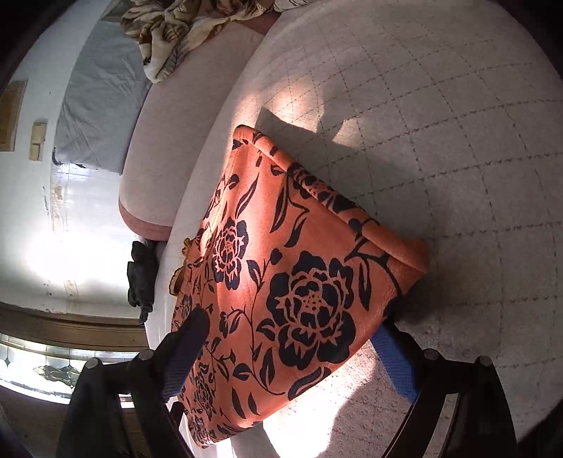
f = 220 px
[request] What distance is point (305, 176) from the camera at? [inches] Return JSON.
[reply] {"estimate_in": 5.4}
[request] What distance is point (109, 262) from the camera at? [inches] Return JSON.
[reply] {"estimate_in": 34.6}
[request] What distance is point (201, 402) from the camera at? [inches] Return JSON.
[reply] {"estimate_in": 9.4}
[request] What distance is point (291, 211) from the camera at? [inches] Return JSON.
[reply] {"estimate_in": 5.5}
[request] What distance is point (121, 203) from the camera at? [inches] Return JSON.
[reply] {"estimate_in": 21.5}
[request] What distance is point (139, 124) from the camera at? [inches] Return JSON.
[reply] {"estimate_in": 16.9}
